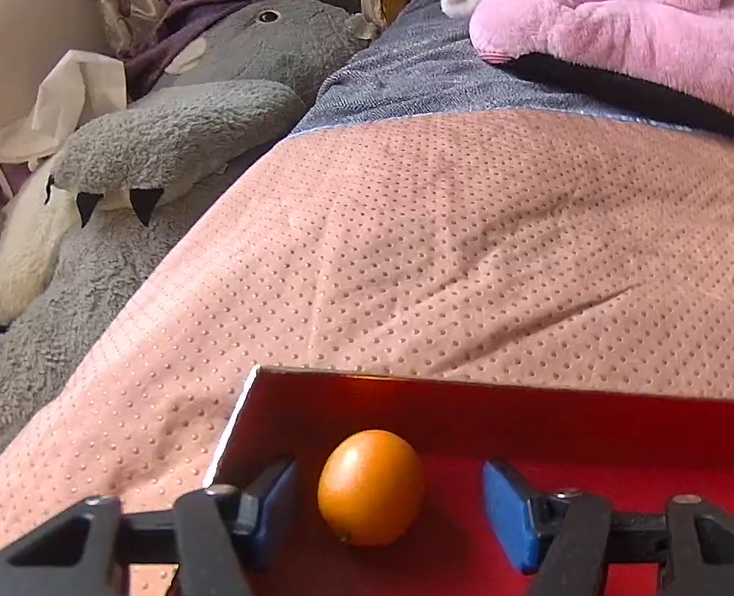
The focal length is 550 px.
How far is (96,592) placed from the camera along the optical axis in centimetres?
6.2

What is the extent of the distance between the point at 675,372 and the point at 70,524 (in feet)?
0.70

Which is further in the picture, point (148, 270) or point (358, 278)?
point (148, 270)

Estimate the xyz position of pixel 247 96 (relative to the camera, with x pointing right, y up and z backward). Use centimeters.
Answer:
(-16.7, 28.1, -71.0)

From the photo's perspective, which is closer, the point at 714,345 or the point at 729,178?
the point at 714,345

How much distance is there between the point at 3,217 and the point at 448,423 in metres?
0.87

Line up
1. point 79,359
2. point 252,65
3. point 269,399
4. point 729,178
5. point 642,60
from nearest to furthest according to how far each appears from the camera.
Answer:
point 269,399, point 729,178, point 642,60, point 79,359, point 252,65

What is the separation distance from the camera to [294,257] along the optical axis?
0.25m

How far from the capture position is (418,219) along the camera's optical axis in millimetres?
260

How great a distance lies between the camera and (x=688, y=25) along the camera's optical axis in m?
0.34

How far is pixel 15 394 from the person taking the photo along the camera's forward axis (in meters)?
0.48

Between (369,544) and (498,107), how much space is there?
352 mm

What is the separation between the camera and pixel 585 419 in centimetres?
14.7

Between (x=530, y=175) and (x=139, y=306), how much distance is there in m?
0.22

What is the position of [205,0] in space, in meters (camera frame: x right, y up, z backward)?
(-0.349, 0.642, -1.007)

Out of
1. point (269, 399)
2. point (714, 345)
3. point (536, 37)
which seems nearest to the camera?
point (269, 399)

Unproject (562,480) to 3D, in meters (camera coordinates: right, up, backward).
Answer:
(0.060, -0.055, -0.152)

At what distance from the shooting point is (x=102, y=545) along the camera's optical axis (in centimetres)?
7.6

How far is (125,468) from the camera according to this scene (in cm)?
16.8

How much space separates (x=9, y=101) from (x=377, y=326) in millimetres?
1094

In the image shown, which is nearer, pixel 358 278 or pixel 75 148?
pixel 358 278

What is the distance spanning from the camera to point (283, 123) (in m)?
0.72

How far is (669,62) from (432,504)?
377 millimetres
